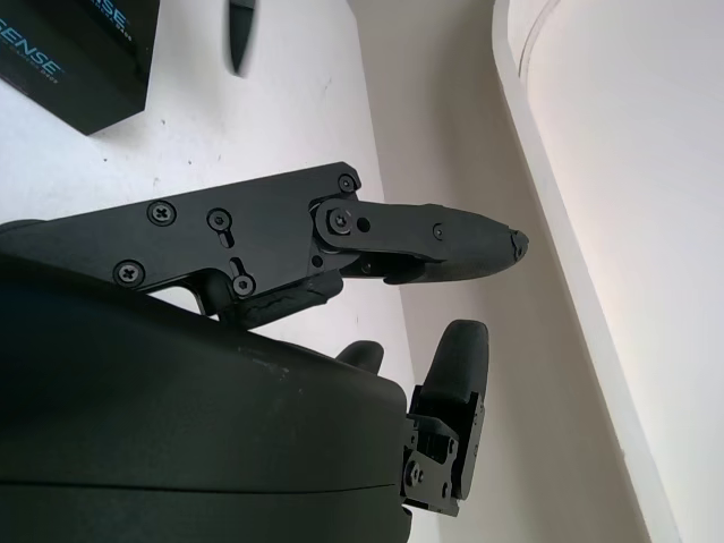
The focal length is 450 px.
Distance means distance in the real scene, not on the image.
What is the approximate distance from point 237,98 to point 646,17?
2.176ft

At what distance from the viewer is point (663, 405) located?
1.781 ft

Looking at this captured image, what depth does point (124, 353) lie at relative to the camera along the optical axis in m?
0.052

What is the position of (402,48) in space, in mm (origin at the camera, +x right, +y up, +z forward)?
(74, 402, 798)

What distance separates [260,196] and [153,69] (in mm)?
262

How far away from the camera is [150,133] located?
272 mm

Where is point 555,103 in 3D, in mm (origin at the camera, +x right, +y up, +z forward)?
(311, 270, 705)

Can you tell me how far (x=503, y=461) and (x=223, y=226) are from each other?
577mm

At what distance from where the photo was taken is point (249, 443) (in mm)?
62

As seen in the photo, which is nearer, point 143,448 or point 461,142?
point 143,448

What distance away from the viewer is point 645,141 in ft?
2.061

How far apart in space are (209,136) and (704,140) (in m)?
0.644

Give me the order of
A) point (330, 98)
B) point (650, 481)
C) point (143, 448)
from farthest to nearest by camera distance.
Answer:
point (330, 98)
point (650, 481)
point (143, 448)

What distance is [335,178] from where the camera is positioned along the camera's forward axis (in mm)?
94

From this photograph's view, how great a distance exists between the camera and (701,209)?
576 mm

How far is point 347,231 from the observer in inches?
3.62

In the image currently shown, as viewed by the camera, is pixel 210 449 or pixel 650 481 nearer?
pixel 210 449

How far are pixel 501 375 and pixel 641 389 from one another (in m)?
0.176

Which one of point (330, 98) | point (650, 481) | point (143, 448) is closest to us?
point (143, 448)

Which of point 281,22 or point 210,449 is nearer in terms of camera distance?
point 210,449

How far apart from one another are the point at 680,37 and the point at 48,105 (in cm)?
79.8

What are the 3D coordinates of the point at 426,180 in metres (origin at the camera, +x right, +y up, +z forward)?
(0.105, 0.147, 0.719)

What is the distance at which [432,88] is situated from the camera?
0.758 meters
